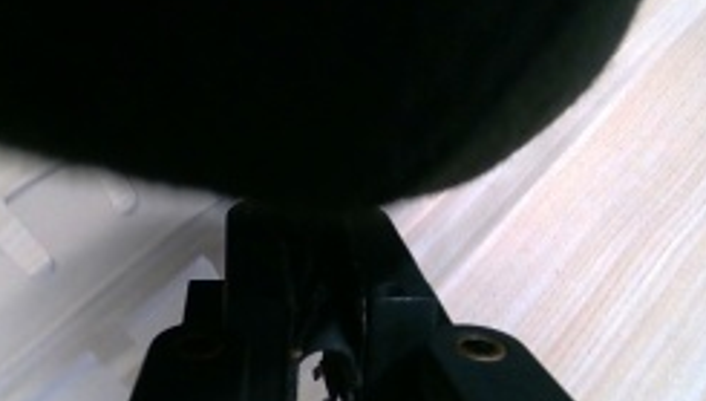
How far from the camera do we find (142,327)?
0.226 metres

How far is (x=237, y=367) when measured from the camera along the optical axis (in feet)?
0.227

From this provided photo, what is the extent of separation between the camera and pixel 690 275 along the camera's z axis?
0.245 metres

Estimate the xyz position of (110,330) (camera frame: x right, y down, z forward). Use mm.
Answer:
(-92, 49, 225)

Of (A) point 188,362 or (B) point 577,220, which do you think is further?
(B) point 577,220

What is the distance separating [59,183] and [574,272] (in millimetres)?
186

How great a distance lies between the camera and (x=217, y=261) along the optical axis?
0.244 m

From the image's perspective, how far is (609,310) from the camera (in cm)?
23.6

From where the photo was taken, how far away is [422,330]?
81mm

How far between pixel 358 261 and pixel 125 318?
168 mm

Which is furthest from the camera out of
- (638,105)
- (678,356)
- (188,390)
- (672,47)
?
(672,47)

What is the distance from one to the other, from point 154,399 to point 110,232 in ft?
0.570

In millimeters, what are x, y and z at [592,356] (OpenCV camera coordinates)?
(79, 53, 225)

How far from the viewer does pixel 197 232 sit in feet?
0.829

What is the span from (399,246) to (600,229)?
18.6 cm

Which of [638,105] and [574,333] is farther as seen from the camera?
[638,105]

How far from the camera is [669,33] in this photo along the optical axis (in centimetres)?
33.3
